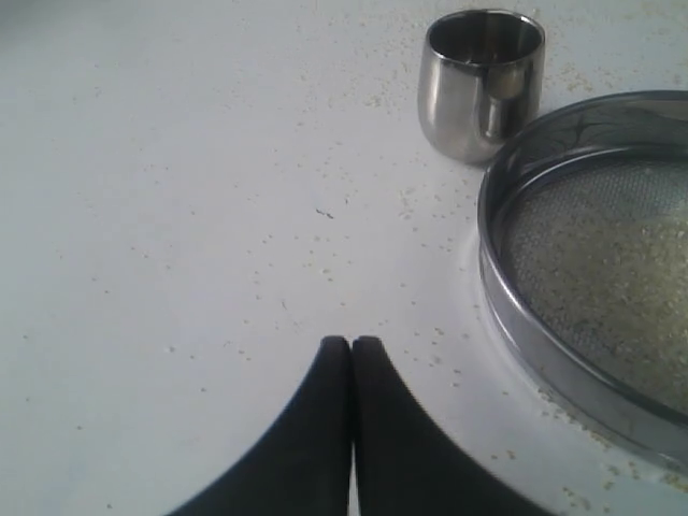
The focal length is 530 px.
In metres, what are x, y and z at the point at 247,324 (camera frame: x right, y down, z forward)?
(-0.048, 0.045, 0.266)

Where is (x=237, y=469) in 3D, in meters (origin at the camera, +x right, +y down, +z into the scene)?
(-0.014, 0.031, 0.070)

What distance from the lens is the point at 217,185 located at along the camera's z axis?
343mm

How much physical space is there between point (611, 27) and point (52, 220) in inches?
17.21

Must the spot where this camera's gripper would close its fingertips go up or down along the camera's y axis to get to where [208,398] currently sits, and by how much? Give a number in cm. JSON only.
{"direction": "down", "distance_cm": 4.2}

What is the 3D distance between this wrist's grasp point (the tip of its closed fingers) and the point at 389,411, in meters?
0.036

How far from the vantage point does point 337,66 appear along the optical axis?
0.437 metres

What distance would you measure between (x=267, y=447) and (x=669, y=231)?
11.09 inches

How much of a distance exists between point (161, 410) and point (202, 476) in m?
0.038

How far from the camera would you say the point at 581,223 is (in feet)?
0.964

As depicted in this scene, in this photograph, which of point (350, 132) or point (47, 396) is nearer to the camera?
point (47, 396)

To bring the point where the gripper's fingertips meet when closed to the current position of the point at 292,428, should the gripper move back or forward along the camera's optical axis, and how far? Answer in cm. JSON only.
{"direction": "back", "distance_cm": 4.0}

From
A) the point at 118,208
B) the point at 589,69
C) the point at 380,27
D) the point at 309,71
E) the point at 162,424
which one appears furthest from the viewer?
the point at 380,27

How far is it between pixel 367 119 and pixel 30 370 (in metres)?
0.256

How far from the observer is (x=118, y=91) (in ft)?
1.433

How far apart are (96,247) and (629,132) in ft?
1.052

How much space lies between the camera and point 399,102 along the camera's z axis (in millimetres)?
394

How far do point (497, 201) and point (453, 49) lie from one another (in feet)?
0.365

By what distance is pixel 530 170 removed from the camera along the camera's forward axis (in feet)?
1.012

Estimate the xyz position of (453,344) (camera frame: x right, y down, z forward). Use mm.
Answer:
(52, 52, 250)

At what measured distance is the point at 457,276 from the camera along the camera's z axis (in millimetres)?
278

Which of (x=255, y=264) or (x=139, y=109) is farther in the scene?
(x=139, y=109)

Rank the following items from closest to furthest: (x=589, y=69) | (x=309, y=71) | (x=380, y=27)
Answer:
(x=589, y=69)
(x=309, y=71)
(x=380, y=27)

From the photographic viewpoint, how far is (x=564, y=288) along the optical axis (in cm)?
26.4

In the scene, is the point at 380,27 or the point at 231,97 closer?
the point at 231,97

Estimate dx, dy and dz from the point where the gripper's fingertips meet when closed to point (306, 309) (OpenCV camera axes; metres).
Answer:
(-0.020, 0.006, 0.150)

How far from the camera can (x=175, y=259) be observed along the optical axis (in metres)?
0.301
